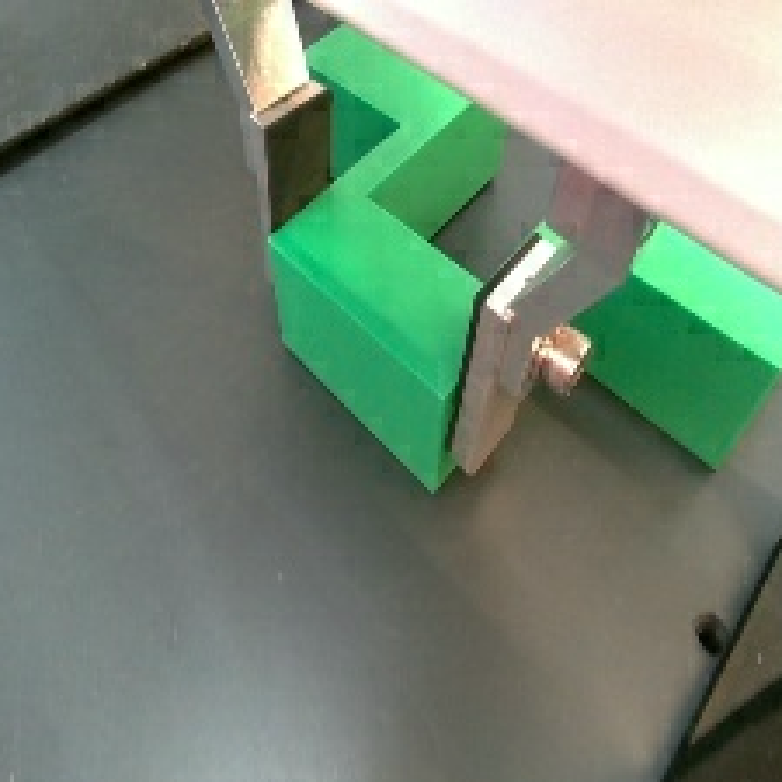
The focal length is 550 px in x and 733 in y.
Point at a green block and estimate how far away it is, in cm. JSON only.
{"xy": [380, 318], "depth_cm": 14.1}
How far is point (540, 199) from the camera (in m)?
0.197
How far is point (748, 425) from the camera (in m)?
0.148
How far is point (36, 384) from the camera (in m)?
0.168
